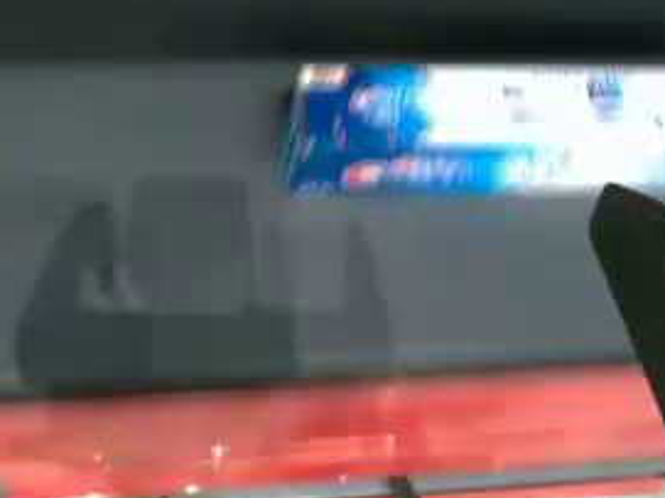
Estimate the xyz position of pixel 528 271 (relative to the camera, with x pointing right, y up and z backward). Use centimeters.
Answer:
(7.5, -0.9, -32.9)

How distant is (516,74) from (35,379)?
0.691ft

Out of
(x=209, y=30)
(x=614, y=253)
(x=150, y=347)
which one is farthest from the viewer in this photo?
(x=209, y=30)

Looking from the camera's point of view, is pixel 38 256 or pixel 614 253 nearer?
pixel 614 253

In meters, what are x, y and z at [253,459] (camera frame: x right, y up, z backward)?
(-0.030, -0.077, -0.293)

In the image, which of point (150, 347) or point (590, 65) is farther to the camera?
point (590, 65)

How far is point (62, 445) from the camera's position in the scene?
0.906ft

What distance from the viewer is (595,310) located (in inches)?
12.93

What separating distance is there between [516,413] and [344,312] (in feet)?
0.250

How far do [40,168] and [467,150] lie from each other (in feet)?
0.535

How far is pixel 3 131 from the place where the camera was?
0.305 m

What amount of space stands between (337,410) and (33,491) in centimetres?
11.6

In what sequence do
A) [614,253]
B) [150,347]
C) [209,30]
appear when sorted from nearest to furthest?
[614,253], [150,347], [209,30]

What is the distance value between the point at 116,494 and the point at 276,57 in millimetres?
189

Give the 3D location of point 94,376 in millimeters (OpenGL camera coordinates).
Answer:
(-86, -46, -281)

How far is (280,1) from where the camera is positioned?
354 millimetres

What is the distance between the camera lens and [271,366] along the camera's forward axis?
0.294 metres

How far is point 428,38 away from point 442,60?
0.012 meters

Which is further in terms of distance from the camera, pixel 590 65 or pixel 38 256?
pixel 590 65

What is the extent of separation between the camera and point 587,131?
0.314 m

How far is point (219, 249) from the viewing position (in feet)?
1.005

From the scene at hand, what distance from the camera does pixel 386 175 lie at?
12.55 inches

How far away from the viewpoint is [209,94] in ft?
1.085
